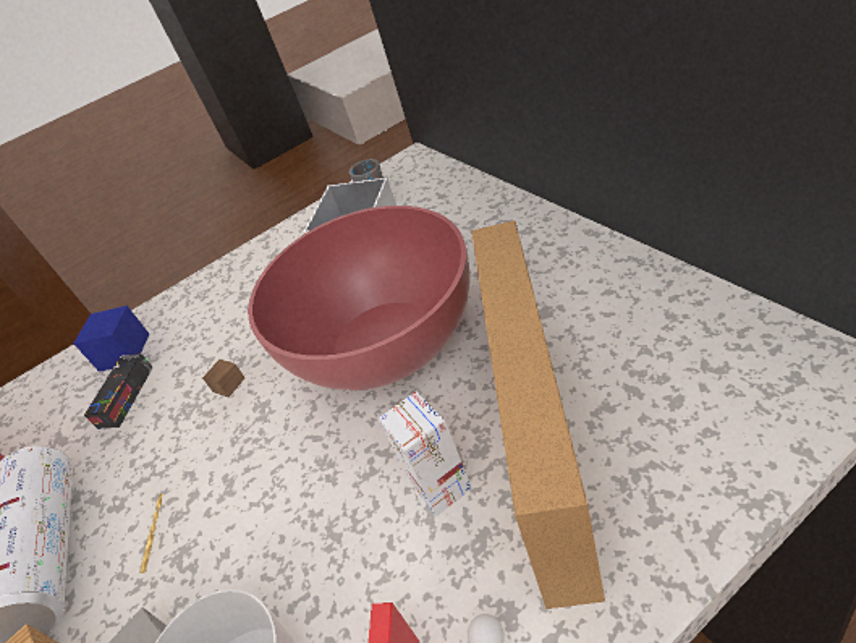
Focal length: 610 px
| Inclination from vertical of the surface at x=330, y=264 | 23 deg |
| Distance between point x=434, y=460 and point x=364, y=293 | 22 centimeters |
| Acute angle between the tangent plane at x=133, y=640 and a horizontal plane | 0 deg |
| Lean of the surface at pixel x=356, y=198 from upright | 0 deg |
